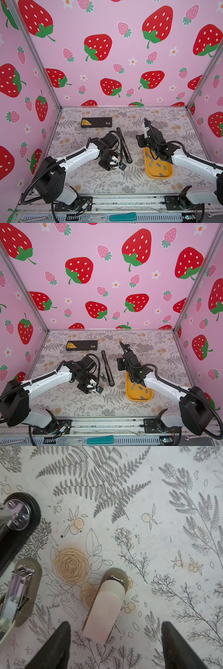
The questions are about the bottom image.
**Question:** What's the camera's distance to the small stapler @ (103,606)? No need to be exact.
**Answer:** 13 cm.

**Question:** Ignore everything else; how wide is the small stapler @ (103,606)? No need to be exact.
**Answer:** 2 cm.

